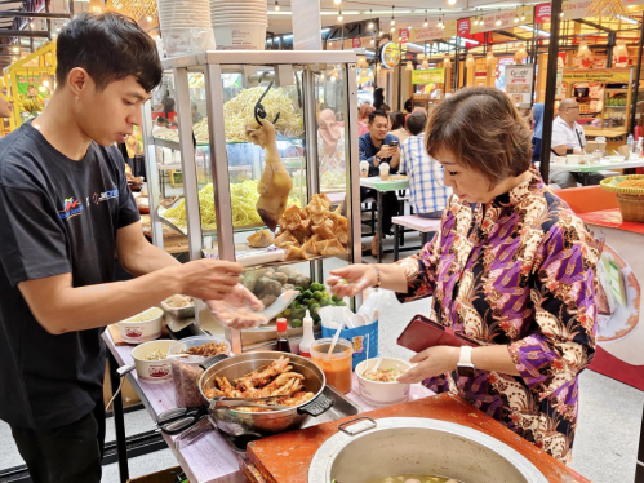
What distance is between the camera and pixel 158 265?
1.95 meters

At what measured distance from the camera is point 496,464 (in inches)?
50.8

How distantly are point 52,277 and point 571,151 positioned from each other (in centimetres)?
932

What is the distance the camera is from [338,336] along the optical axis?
192 cm

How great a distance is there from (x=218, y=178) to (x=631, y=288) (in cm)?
314

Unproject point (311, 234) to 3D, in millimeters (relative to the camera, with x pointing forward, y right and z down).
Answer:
(2215, -42, -28)

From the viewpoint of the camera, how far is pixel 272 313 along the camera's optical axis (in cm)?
207

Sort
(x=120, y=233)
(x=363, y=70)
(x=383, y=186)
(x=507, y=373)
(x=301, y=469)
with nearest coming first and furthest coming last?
(x=301, y=469)
(x=507, y=373)
(x=120, y=233)
(x=383, y=186)
(x=363, y=70)

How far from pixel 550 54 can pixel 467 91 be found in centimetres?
306

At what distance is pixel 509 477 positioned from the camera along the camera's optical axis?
1257 mm

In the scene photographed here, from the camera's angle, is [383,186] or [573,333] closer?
[573,333]

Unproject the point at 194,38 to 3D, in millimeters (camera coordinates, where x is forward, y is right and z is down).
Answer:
(2056, -471, -749)

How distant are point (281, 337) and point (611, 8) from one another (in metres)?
7.83

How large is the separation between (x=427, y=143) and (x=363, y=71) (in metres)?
16.1

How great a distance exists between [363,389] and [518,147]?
843 mm

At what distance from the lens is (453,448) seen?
4.47ft

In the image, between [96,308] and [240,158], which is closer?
[96,308]

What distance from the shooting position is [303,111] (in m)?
2.34

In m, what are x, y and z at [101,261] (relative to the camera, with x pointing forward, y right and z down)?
(1.75, -0.70, 0.06)

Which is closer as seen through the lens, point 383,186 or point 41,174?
point 41,174

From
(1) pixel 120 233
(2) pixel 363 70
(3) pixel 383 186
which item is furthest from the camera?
(2) pixel 363 70

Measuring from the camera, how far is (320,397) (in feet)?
4.82

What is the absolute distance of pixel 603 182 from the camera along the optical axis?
4.21m
